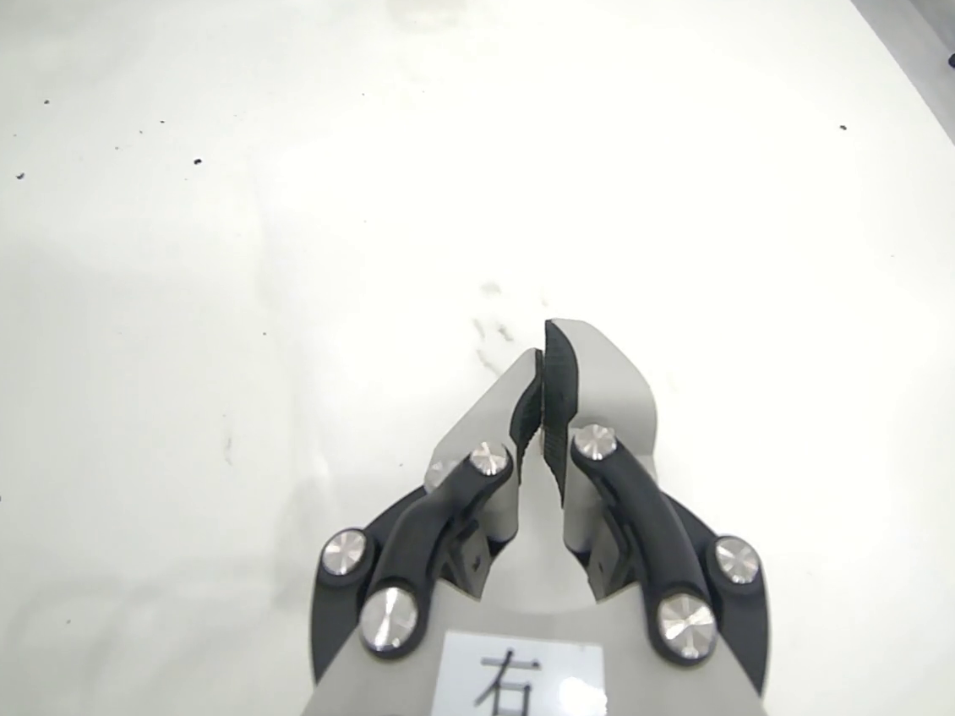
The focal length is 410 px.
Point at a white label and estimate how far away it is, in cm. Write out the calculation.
Position in the image: (500, 687)
Opposite edges: (437, 681), (606, 697)
Apparent span = sqrt((606 - 437)^2 + (697 - 681)^2) = 170 px
Physical span: about 2.2 cm
Depth = focal length * physical span / apparent span = 410 * 2.2 / 170 = 5.3 cm
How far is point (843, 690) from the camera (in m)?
0.13
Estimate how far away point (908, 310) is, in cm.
18.3
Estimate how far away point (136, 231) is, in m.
0.15
